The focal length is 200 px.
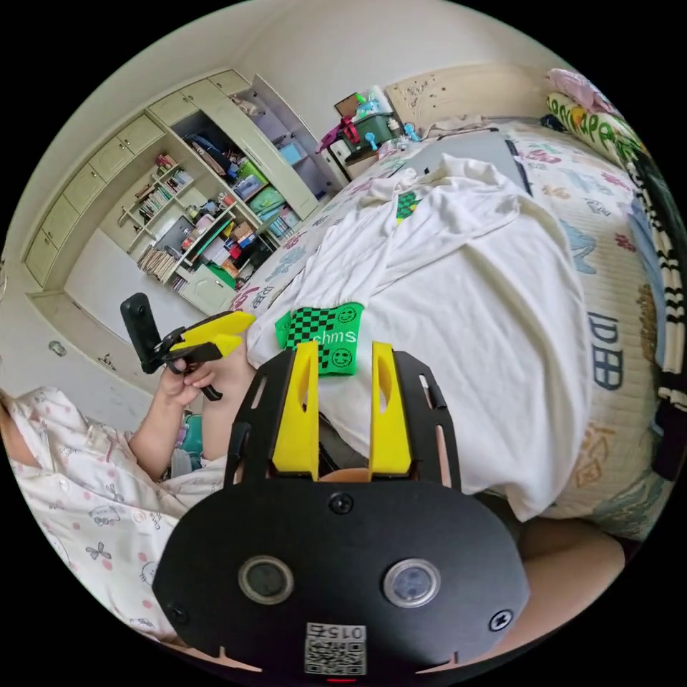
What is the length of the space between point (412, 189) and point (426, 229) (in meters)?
0.35

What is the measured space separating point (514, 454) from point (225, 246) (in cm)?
421.2

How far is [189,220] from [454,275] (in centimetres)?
430.9

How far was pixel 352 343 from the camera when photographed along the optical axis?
34.6 cm

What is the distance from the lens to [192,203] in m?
2.60

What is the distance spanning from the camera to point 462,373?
248 millimetres

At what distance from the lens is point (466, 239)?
1.148ft

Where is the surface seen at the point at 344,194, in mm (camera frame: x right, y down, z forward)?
(10, -1101, 1200)

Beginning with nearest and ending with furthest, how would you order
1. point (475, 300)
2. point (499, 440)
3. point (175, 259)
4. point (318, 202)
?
point (499, 440), point (475, 300), point (175, 259), point (318, 202)

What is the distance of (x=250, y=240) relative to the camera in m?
2.96

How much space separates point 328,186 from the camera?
11.812 feet

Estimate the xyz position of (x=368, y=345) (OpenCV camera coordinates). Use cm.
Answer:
(4.4, -0.8, 35.3)

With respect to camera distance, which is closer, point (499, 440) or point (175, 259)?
point (499, 440)

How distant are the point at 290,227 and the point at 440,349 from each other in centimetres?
410.7

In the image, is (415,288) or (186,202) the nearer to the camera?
(415,288)

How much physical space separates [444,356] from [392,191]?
693 millimetres

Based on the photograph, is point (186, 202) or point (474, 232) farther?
point (186, 202)

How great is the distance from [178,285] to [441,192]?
3.68 metres

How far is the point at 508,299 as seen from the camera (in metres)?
0.25

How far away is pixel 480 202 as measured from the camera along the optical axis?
38.7 cm

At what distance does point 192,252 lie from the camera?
8.237 ft

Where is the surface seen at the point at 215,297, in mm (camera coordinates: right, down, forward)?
(-2102, -861, 2893)

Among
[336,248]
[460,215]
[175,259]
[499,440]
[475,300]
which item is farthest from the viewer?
[175,259]
